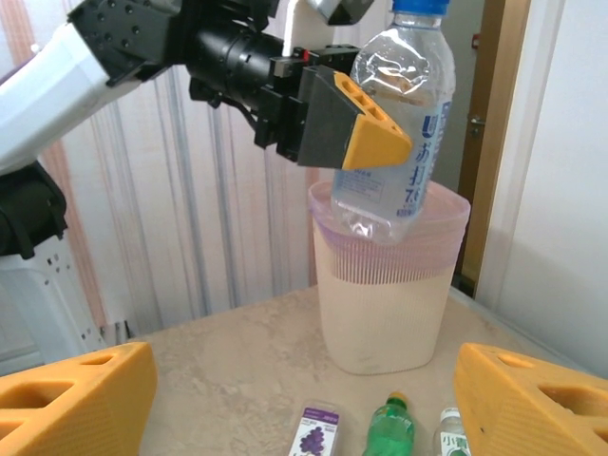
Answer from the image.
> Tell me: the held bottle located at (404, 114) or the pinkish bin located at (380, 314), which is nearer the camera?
The held bottle.
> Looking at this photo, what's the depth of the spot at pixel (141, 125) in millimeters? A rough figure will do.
715 millimeters.
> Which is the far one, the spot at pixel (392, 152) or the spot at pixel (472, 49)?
The spot at pixel (472, 49).
